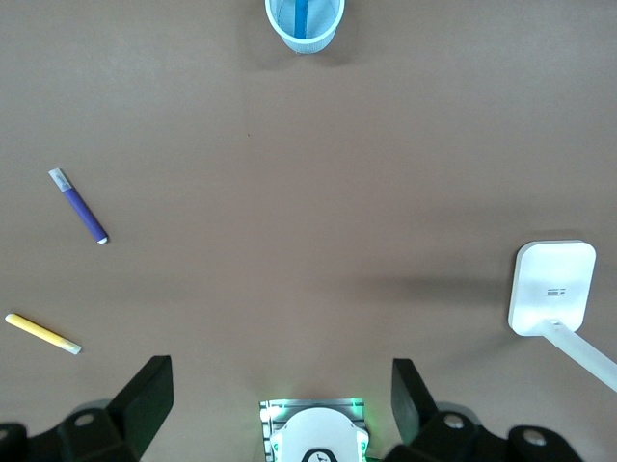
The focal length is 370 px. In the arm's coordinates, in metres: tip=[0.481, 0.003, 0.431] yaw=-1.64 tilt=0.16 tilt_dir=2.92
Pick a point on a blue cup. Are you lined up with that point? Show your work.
Blue cup: at (328, 34)
Spot straight below the gripper: (307, 196)
Gap right in the image ≈ 0.028 m
Gap up in the image ≈ 0.208 m
Image right, in the arm's axes = (cos(yaw), sin(yaw)) = (cos(-1.64), sin(-1.64)) = (-0.069, -0.998)
Image up, in the arm's axes = (-sin(yaw), cos(yaw)) = (0.998, -0.069)
Move = gap right * image right + gap up * image up = 0.028 * (-0.069, -0.998) + 0.208 * (0.998, -0.069) = (0.206, -0.042) m
New position = tip + move = (0.481, 0.003) + (0.206, -0.042) = (0.687, -0.039) m
Length of the move = sqrt(0.206^2 + (-0.042)^2) = 0.210 m
Lined up (within 0.02 m)? 0.210 >= 0.02, so no
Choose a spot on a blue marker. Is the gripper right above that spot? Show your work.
Blue marker: at (302, 14)
Spot straight below the gripper: (307, 196)
Gap right in the image ≈ -0.002 m
Gap up in the image ≈ 0.238 m
Image right, in the arm's axes = (cos(yaw), sin(yaw)) = (cos(-1.64), sin(-1.64)) = (-0.069, -0.998)
Image up, in the arm's axes = (-sin(yaw), cos(yaw)) = (0.998, -0.069)
Move = gap right * image right + gap up * image up = -0.002 * (-0.069, -0.998) + 0.238 * (0.998, -0.069) = (0.238, -0.014) m
New position = tip + move = (0.481, 0.003) + (0.238, -0.014) = (0.719, -0.011) m
Length of the move = sqrt(0.238^2 + (-0.014)^2) = 0.238 m
Lined up (within 0.02 m)? 0.238 >= 0.02, so no
